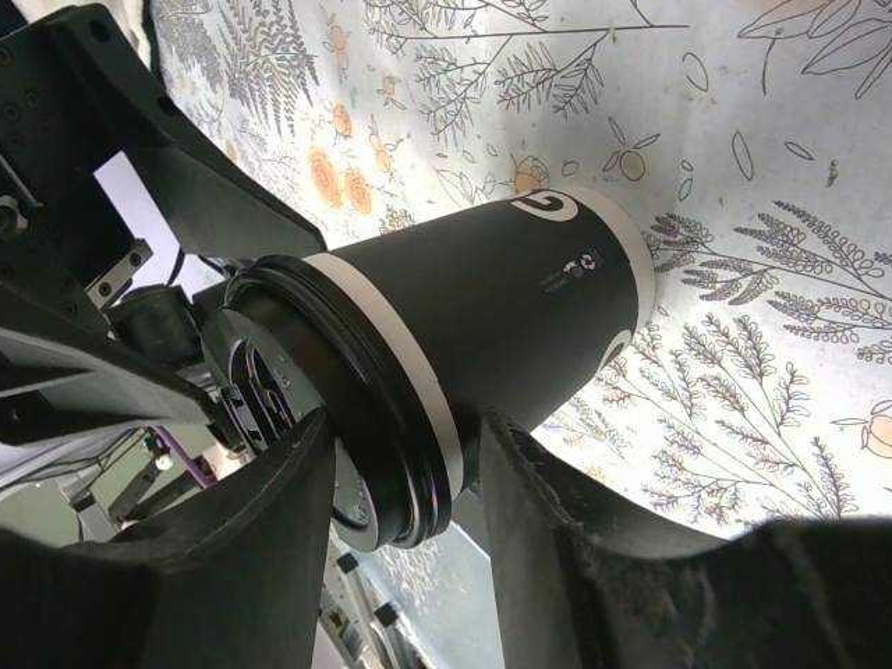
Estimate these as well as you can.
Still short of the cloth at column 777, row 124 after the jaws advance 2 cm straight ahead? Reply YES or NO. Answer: YES
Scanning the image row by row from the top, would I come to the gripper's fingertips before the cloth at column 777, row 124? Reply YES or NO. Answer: NO.
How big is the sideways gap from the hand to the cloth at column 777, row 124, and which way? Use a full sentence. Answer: I need to move sideways to line up with the cloth at column 777, row 124, and the move is 8.9 cm right.
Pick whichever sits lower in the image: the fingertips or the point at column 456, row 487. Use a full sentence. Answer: The point at column 456, row 487 is lower in the image.
